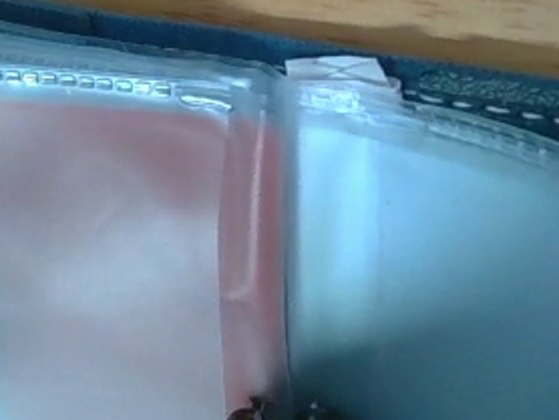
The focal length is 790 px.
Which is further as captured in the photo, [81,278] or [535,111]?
[81,278]

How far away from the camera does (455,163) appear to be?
2.74 inches

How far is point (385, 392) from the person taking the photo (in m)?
0.082

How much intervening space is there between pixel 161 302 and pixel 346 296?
2.2cm

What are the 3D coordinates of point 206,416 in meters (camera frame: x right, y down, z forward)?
(-0.008, 0.024, 0.093)

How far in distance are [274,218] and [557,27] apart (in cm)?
3.2

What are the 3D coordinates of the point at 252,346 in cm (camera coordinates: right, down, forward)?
(-0.3, 1.5, 8.6)

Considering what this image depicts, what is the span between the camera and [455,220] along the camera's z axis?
0.234 ft

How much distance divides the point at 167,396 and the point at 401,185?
0.040 meters

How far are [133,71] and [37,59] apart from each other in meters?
0.012

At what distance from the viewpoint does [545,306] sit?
0.227ft

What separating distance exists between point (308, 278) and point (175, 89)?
2.4 cm

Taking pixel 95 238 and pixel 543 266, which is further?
pixel 95 238

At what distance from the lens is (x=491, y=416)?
0.077m

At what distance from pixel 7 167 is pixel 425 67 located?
4.7 centimetres

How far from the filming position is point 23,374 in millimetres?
100

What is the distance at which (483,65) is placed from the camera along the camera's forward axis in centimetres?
7.1

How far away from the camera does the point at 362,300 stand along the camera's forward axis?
0.262 ft

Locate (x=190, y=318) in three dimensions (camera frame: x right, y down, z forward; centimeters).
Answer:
(-1.0, 1.2, 8.8)

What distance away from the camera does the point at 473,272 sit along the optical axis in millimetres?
72
